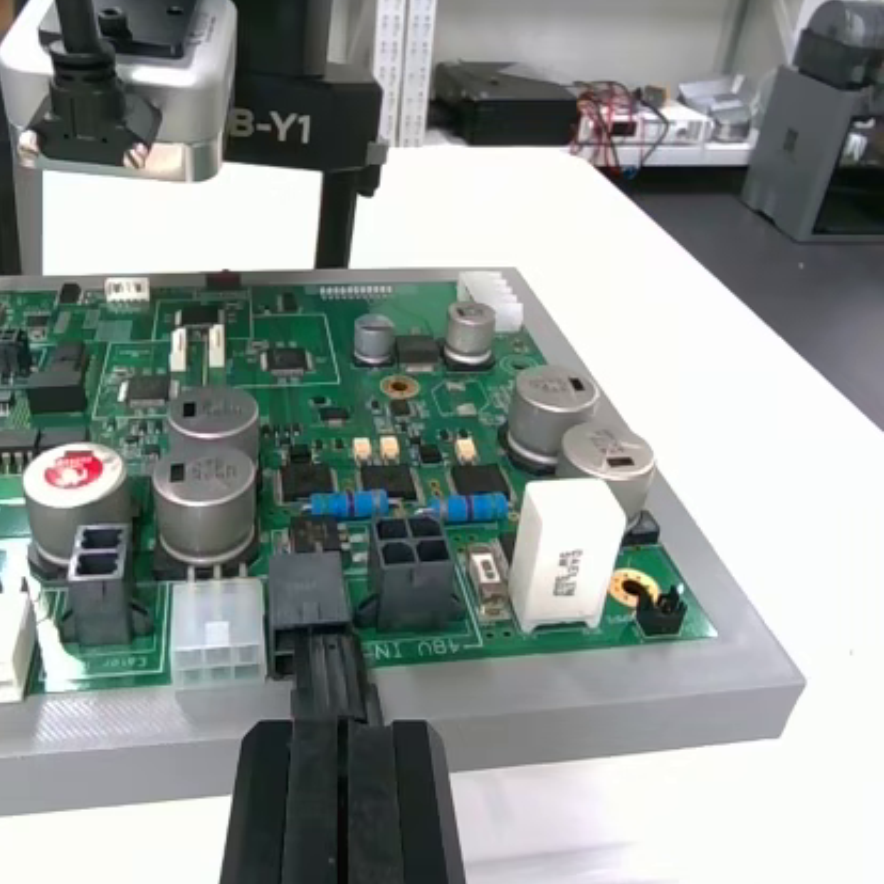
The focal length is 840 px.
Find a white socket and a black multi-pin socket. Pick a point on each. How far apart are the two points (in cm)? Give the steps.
White socket: pixel (216, 628), depth ≈ 12.8 cm
Black multi-pin socket: pixel (411, 564), depth ≈ 13.4 cm
Gap in the image plane ≈ 3.1 cm
Depth gap = 13.4 - 12.8 = 0.6 cm
Total distance = √(gap in the image plane² + depth gap²) = √(3.1² + 0.6²) = 3.2 cm
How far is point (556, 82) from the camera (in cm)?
276.0
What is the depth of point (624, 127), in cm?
251.8
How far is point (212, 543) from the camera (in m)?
0.14
